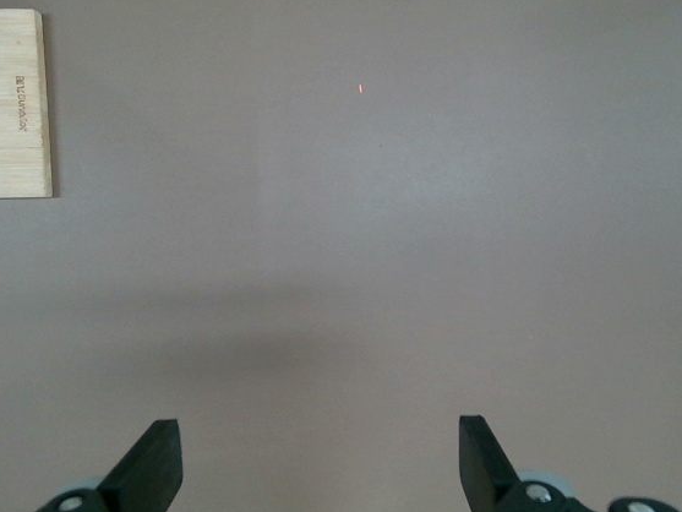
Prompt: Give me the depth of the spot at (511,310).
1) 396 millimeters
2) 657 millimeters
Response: 2

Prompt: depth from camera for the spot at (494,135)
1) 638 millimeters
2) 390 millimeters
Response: 1

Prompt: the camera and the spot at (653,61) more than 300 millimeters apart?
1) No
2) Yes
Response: 2

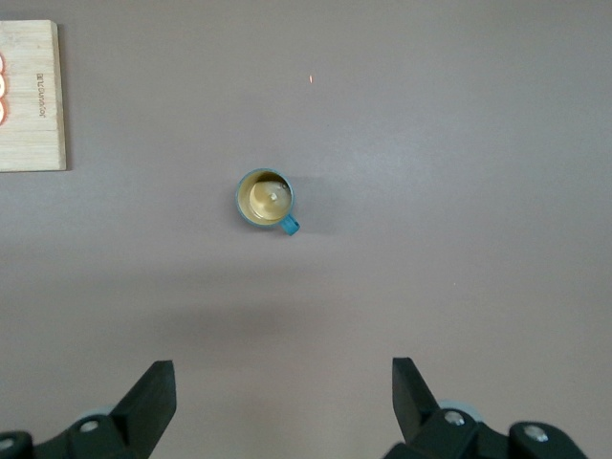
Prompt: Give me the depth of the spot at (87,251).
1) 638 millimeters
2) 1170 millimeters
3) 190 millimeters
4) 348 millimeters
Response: 1

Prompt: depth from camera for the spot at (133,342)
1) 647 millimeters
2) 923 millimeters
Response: 1

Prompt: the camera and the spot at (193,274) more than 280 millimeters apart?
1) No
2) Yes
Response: 2

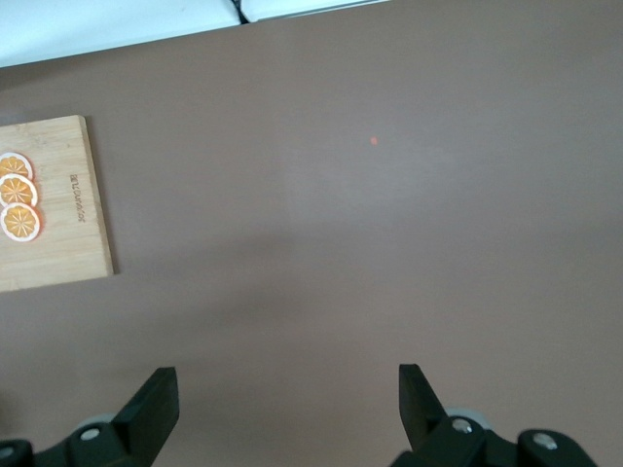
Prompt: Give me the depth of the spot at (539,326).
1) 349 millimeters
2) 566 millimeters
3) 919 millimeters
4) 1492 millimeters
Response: 2

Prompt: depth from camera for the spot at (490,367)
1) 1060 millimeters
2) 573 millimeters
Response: 2

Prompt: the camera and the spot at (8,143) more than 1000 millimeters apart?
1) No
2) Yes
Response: 1

